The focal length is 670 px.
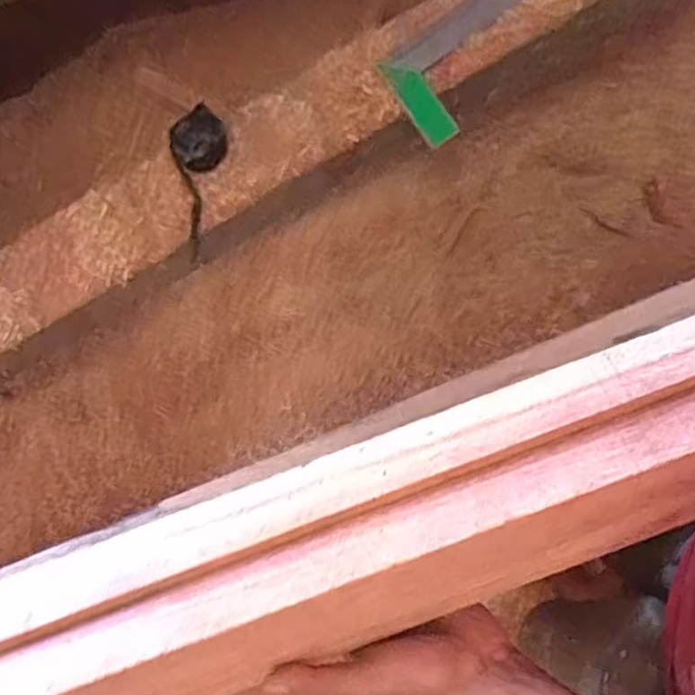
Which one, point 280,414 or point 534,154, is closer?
point 280,414

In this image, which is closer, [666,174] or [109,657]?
[109,657]

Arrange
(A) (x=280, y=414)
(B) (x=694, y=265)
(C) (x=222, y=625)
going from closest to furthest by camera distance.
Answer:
(C) (x=222, y=625) → (A) (x=280, y=414) → (B) (x=694, y=265)

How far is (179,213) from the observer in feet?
2.84

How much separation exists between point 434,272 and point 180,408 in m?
0.45

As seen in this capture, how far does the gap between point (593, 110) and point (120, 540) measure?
123.2cm

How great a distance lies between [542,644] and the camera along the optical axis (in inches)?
30.00

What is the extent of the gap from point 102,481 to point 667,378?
959 millimetres

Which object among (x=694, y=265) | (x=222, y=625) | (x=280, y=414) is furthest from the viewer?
(x=694, y=265)

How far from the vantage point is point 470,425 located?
33.3cm

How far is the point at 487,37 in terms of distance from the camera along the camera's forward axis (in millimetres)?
886

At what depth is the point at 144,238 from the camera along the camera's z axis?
0.87m

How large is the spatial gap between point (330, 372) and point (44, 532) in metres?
0.53

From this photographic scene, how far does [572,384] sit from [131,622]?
10.03 inches

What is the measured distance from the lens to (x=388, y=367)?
1.00 metres

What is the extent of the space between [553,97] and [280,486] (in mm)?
1163

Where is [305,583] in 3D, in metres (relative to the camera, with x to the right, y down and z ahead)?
(-0.020, 0.118, 0.317)

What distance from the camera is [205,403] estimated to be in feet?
3.42

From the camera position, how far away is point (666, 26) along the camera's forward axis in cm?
128.8

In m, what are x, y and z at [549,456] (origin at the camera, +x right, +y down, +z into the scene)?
(0.102, 0.055, 0.322)

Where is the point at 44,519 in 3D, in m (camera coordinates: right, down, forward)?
(-0.474, 0.280, 1.073)

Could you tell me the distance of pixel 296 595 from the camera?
31.5 cm

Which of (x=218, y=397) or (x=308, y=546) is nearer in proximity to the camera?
(x=308, y=546)
